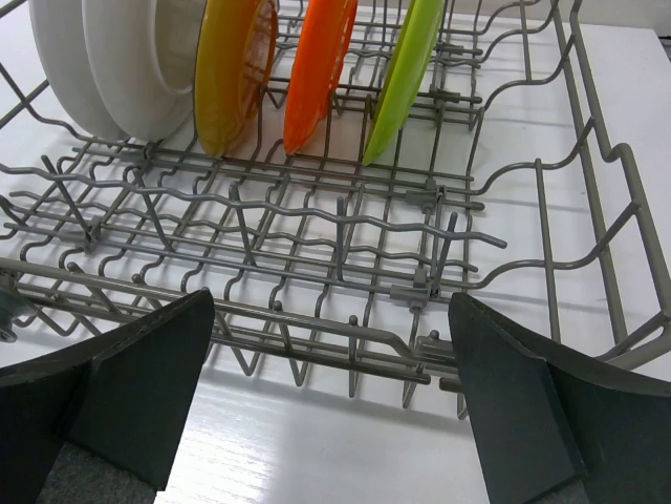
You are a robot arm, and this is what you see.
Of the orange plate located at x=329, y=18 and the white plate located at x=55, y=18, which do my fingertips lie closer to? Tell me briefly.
Closest is the orange plate.
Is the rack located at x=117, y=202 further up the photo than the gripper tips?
Yes.
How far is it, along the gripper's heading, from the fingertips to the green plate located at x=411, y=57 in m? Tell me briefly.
0.151 m.
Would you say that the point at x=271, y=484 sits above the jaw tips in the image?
No.
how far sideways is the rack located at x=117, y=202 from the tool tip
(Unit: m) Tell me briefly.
Around 0.166 m left.
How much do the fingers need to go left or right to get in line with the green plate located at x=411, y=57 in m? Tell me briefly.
Close to 0.043 m right.
